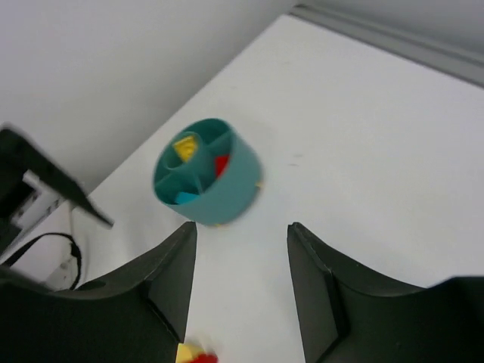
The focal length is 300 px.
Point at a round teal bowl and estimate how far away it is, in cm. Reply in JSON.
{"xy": [189, 187], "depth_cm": 45.1}
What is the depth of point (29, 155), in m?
0.262
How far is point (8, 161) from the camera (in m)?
0.259
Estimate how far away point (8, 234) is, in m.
0.295
